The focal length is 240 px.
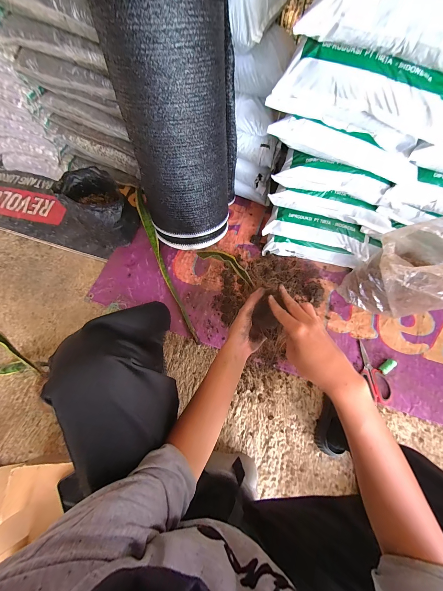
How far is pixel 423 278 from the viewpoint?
0.58 metres

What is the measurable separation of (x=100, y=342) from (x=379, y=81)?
66.0 cm

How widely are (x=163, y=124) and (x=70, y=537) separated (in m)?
0.67

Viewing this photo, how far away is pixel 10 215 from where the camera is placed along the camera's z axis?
0.89 meters

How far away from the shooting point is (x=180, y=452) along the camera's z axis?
1.134 ft

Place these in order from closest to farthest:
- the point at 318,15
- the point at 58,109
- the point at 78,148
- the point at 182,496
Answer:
the point at 182,496 < the point at 318,15 < the point at 58,109 < the point at 78,148

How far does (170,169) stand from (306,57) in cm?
35.7

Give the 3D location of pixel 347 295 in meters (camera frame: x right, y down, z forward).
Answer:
(0.420, 0.001, 0.790)

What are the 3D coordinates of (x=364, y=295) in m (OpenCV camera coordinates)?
(0.448, 0.001, 0.740)

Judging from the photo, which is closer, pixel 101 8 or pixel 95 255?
pixel 101 8

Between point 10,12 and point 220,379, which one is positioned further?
point 10,12

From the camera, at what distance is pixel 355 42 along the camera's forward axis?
40.7 cm

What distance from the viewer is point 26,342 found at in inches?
29.27

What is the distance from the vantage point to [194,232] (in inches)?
28.80

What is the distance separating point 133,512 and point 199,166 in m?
0.66

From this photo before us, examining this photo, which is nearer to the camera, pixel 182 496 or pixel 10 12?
pixel 182 496

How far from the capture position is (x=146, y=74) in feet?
1.51

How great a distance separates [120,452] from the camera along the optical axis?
1.007 feet

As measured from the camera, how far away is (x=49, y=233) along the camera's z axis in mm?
878

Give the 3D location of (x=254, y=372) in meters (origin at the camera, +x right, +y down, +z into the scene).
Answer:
(0.101, 0.234, 0.717)

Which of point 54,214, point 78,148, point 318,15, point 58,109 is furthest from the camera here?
point 54,214

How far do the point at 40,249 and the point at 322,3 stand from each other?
3.308ft

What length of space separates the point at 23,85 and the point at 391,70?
3.139ft
